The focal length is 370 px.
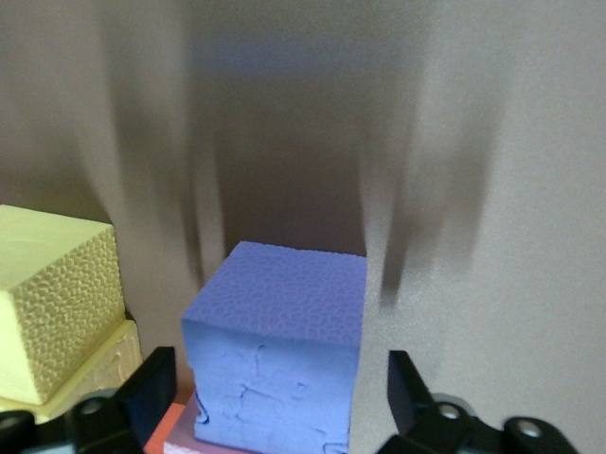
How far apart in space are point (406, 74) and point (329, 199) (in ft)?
0.181

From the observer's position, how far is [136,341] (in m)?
0.208

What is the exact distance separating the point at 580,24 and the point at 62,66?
7.54 inches

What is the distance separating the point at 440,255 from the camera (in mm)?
155

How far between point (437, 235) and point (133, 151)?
13.7 centimetres

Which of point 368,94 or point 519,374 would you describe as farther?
point 519,374

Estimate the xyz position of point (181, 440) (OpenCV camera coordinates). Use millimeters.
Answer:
(-49, 83, 144)

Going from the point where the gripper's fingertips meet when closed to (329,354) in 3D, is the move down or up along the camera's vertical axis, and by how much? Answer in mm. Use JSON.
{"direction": "up", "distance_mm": 25}

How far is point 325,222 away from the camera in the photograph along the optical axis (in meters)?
0.159

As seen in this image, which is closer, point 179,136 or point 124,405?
point 124,405

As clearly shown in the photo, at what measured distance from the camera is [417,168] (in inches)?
5.61

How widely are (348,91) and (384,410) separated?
0.535 ft

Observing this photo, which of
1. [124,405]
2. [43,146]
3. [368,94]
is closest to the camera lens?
[124,405]

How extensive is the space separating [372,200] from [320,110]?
42 millimetres

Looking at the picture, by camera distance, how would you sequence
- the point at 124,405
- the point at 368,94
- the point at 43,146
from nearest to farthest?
1. the point at 124,405
2. the point at 368,94
3. the point at 43,146

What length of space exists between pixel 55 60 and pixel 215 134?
0.073 metres

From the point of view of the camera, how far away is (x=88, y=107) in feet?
0.513

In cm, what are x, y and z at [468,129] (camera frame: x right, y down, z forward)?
(5.9, -3.7, 13.3)

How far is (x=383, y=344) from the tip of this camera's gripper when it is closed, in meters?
0.051

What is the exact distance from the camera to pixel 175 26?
0.448ft

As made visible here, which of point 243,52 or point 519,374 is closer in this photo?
point 243,52

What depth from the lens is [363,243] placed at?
0.524ft

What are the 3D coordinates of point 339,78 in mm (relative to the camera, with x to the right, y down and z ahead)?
(12, -56, 134)

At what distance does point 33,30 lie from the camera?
14.7cm

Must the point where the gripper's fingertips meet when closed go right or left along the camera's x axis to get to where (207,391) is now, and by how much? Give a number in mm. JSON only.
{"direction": "left", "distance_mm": 24}

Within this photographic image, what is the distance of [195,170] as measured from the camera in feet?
0.524

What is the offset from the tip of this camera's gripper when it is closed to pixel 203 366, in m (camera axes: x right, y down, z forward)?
(-0.024, -0.016, -0.041)
